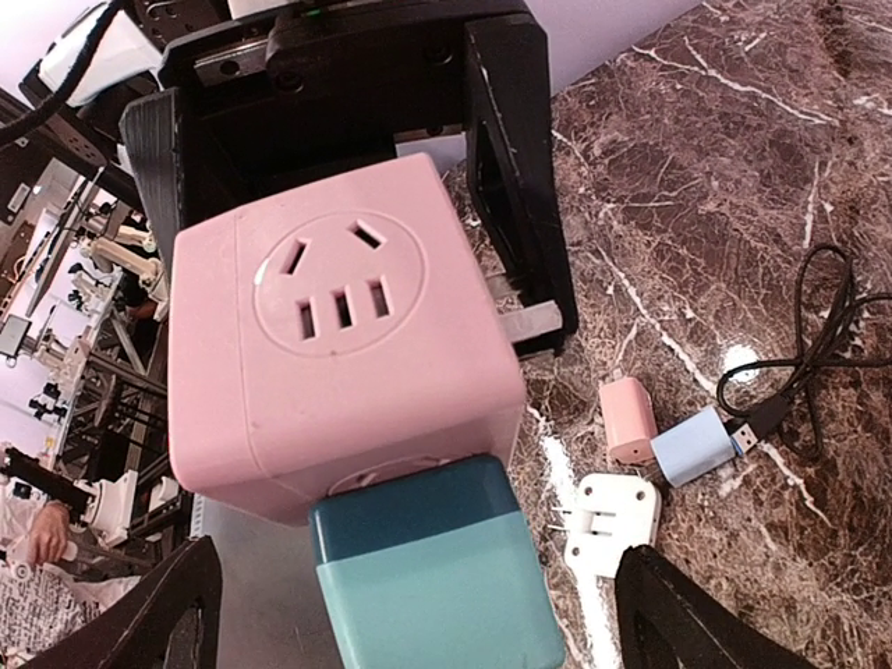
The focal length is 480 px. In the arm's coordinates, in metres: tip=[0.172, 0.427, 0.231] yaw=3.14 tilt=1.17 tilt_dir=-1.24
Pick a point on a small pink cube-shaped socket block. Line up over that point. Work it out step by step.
Small pink cube-shaped socket block: pixel (342, 354)
Spot straight below the gripper: (434, 578)
Gap right in the picture ~ 0.015 m, after correcting for the viewing angle (in raw pixels, the point is left of the landing spot)
Gap up in the picture ~ 0.029 m
Picture right, in the arm's axes = (cos(yaw), sin(yaw)) = (cos(3.14), sin(3.14)) = (-1.000, 0.002)
Picture up, in the arm's axes = (-sin(yaw), cos(yaw)) = (-0.002, -1.000)
Move = gap right * picture right + gap up * picture up = 0.015 * (-1.000, 0.002) + 0.029 * (-0.002, -1.000) = (-0.015, -0.029) m
Goal = tip + move = (0.172, 0.427) + (-0.015, -0.029) = (0.157, 0.398) m
Length of the move = sqrt((-0.015)**2 + (-0.029)**2) = 0.033 m
Lined up before the move (within 0.02 m)? 0.033 >= 0.02, so no
